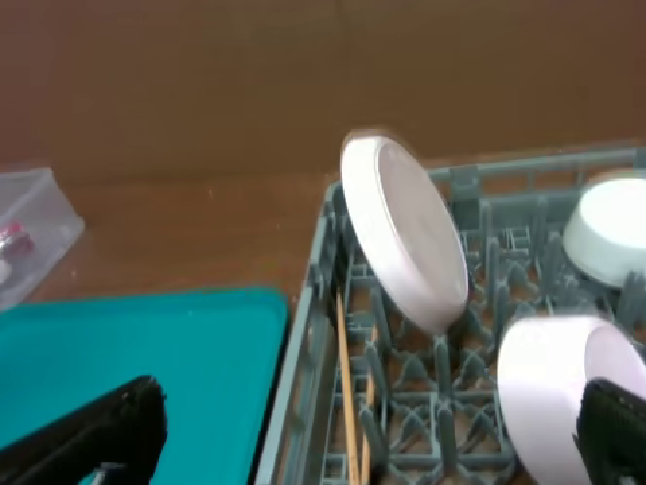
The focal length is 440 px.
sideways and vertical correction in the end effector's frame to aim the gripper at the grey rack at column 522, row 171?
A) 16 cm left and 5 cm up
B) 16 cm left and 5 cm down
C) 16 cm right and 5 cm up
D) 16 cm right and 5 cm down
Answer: D
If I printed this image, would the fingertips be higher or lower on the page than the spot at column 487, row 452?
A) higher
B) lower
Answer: A
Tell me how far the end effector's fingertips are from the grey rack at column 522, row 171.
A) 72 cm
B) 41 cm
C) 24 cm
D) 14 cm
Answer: B
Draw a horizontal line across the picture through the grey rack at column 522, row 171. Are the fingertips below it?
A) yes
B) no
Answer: A
